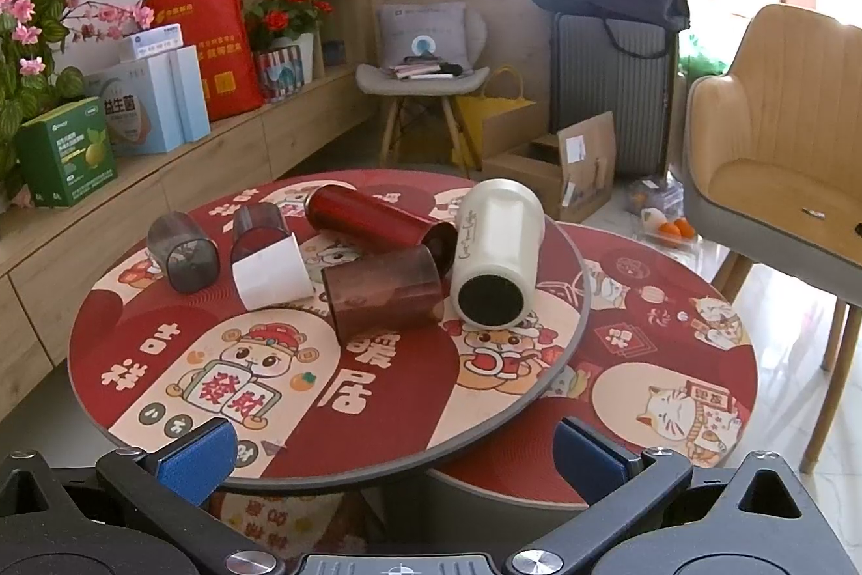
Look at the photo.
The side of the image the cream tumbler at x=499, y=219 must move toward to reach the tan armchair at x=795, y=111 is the right.
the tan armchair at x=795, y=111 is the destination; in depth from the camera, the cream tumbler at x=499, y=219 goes farther
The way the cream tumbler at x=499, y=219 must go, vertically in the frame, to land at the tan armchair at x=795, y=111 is up.
